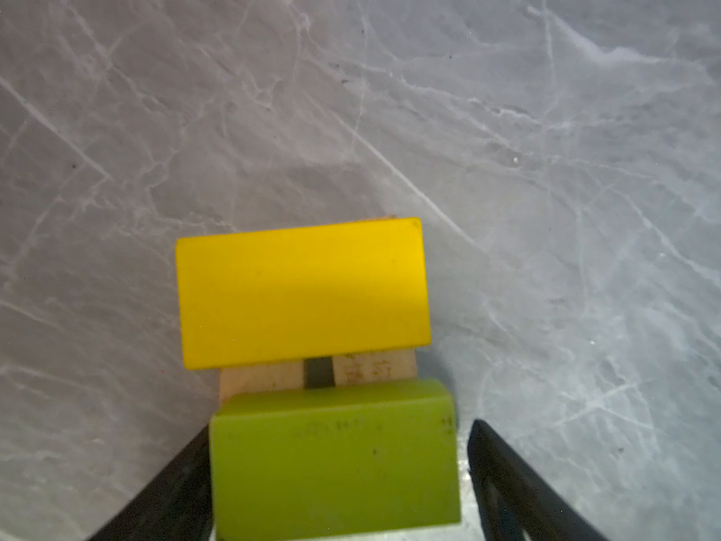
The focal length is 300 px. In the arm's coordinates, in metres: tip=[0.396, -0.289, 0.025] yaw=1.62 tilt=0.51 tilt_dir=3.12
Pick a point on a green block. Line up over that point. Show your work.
Green block: pixel (330, 460)
Going straight down, the gripper lands at: (346, 440)
Offset right in the image ≈ -0.005 m
Offset up in the image ≈ 0.006 m (measured parallel to the ground, though from here the point appears below the landing spot)
Image right, in the arm's axes = (cos(yaw), sin(yaw)) = (cos(1.62), sin(1.62)) = (-0.049, 0.999)
Image up, in the arm's axes = (-sin(yaw), cos(yaw)) = (-0.999, -0.049)
Move = offset right × image right + offset up × image up = -0.005 × (-0.049, 0.999) + 0.006 × (-0.999, -0.049) = (-0.006, -0.005) m
Goal = tip + move = (0.396, -0.289) + (-0.006, -0.005) = (0.390, -0.294) m
Distance to move = √((-0.006)² + (-0.005)²) = 0.008 m
Lined up before the move (within 0.02 m)? 0.008 < 0.02, so yes
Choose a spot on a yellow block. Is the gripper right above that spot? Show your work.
Yellow block: pixel (306, 291)
Going straight down, the gripper lands at: (346, 440)
Offset right in the image ≈ -0.010 m
Offset up in the image ≈ 0.044 m
Image right, in the arm's axes = (cos(yaw), sin(yaw)) = (cos(1.62), sin(1.62)) = (-0.049, 0.999)
Image up, in the arm's axes = (-sin(yaw), cos(yaw)) = (-0.999, -0.049)
Move = offset right × image right + offset up × image up = -0.010 × (-0.049, 0.999) + 0.044 × (-0.999, -0.049) = (-0.043, -0.012) m
Goal = tip + move = (0.396, -0.289) + (-0.043, -0.012) = (0.353, -0.301) m
Distance to move = √((-0.043)² + (-0.012)²) = 0.045 m
Lined up (within 0.02 m)? 0.045 ≥ 0.02, so no
